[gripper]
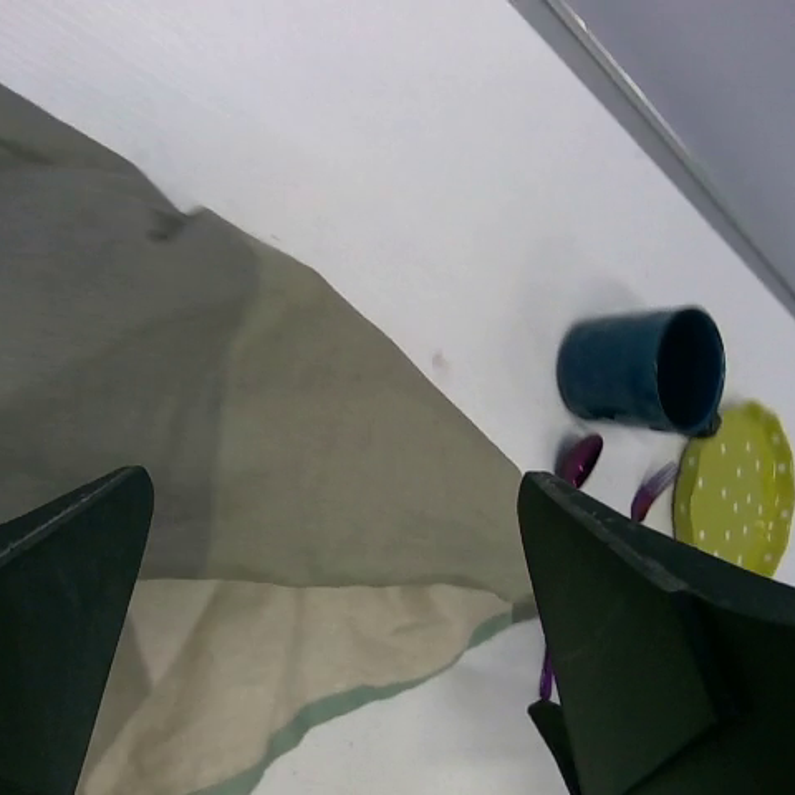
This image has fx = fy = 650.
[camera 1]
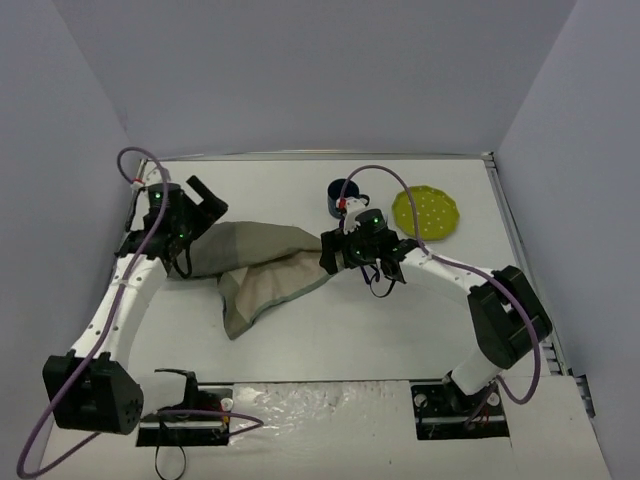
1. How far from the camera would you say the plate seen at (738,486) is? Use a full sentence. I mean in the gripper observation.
The estimated depth of the plate seen at (738,486) from the camera is 62.3 centimetres.
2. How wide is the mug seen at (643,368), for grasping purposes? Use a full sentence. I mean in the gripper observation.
Edge to edge, the mug seen at (643,368) spans 8.0 centimetres.
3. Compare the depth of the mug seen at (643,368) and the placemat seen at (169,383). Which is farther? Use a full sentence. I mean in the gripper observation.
Given the mug seen at (643,368) and the placemat seen at (169,383), the farther one from the lens is the mug.
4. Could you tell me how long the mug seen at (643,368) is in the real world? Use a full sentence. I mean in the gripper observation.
Judging from the image, the mug seen at (643,368) is about 11.8 centimetres long.
